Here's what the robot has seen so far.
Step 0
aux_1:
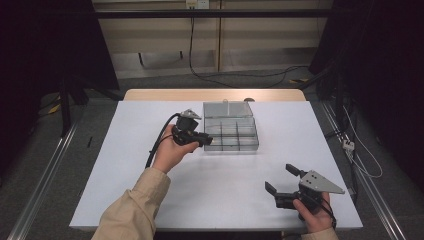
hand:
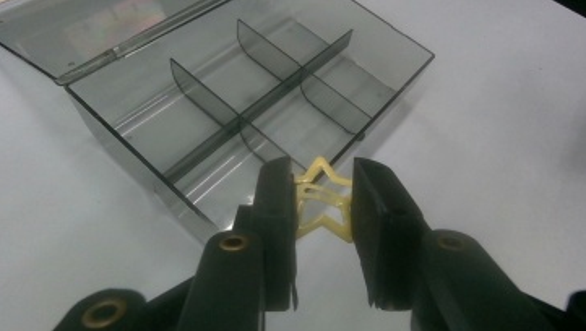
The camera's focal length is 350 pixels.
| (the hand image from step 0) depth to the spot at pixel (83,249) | 17.5cm. |
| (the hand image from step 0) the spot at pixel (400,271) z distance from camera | 6.6cm. |
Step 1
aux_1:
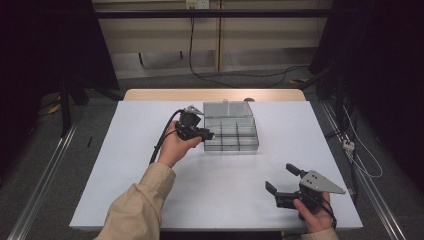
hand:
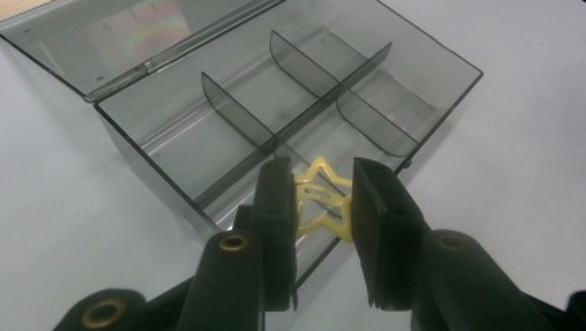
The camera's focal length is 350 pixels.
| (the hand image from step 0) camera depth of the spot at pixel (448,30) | 32.2cm. |
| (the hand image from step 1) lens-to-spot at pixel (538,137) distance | 25.8cm. |
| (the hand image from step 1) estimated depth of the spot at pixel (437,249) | 5.9cm. |
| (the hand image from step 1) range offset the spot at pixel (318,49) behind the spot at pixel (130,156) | 8.6cm. |
